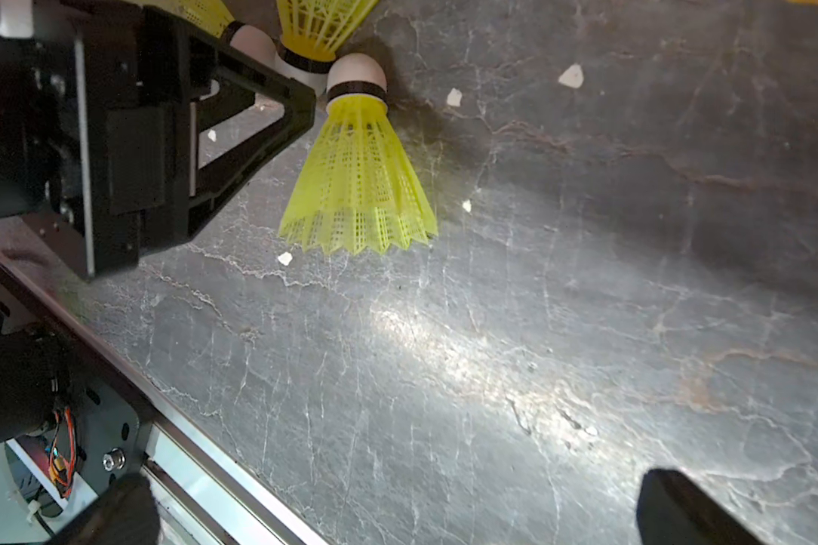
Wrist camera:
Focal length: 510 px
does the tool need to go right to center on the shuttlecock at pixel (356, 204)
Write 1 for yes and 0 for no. 0
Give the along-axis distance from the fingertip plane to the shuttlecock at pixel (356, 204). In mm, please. 114 mm
